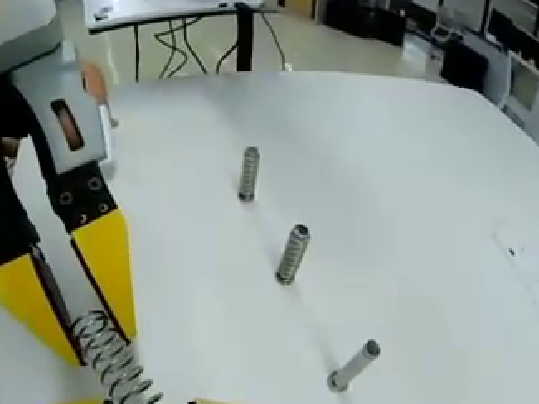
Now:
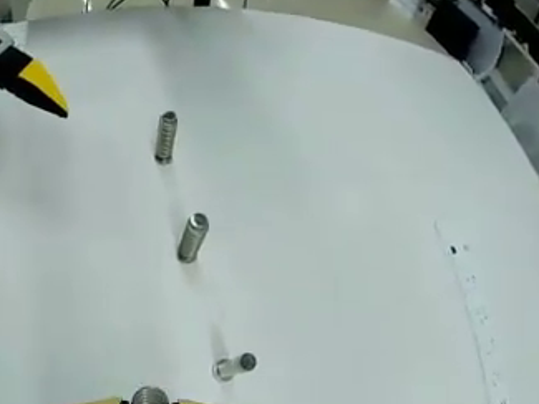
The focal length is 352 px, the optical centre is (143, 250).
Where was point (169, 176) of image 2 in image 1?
[254, 212]
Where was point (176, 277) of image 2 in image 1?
[277, 298]
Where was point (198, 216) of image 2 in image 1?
[300, 227]
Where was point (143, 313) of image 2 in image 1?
[250, 334]
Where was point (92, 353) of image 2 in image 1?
[202, 376]
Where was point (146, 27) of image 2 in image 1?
[204, 89]
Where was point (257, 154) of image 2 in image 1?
[328, 188]
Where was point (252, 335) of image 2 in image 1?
[356, 345]
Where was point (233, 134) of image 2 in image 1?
[302, 174]
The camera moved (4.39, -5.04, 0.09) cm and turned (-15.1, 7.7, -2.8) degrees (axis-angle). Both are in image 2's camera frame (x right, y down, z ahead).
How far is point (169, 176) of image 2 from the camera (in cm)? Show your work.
In image 1: (254, 212)
Lens distortion: small
With the camera's turn undone = (254, 212) rotated by (15.1, -7.7, 2.8) degrees = (213, 121)
Parallax in y = 121 - 176 = -55 px
Pixels from centre = 121 - 250 = -129 px
Depth = (focal length · move down - pixels from centre · move ahead) / parallax = (352 · (-5.04) - (-129) · 0.09) / (-55) = (-1774.08 - (-11.61)) / (-55) = -1762.47 / (-55) = 32.0 cm
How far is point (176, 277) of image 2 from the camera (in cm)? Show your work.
In image 1: (277, 298)
Lens distortion: too large to triangulate
Depth ≈ 27.7 cm
